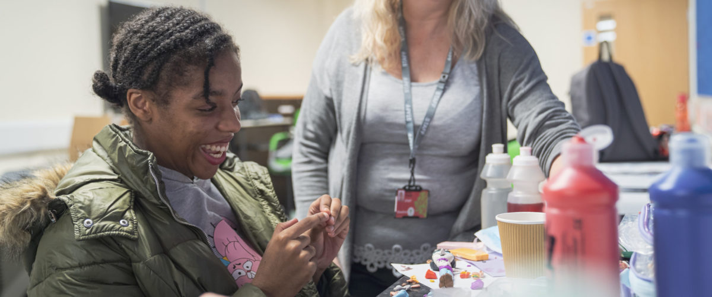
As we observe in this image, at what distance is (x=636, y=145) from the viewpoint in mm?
2662

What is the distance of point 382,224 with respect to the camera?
1.45m

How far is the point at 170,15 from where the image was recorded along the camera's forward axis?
41.1 inches

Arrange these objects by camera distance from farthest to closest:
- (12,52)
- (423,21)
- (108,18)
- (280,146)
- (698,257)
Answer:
(280,146) > (108,18) > (12,52) > (423,21) > (698,257)

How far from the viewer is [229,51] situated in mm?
1086

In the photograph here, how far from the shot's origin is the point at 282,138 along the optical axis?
5.27 meters

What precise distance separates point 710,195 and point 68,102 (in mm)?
4689

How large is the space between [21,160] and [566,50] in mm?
5337

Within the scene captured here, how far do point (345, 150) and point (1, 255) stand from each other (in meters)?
1.72

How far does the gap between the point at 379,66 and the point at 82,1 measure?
3794 mm

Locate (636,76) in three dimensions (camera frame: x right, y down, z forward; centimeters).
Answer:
(317, -81, 595)

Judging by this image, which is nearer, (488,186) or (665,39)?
(488,186)

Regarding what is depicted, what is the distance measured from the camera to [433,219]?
1433 millimetres

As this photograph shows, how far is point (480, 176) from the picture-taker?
4.27 ft

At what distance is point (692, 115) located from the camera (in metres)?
4.48

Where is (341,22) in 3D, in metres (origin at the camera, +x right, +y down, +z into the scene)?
(-0.05, -0.39, 1.64)

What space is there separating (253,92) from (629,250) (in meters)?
4.85

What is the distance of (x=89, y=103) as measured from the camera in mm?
4523

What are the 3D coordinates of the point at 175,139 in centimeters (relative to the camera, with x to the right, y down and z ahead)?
(-35, -2, 103)

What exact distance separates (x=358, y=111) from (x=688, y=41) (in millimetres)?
5804

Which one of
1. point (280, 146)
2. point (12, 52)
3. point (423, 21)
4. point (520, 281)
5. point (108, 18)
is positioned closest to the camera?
point (520, 281)

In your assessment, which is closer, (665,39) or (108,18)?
(108,18)
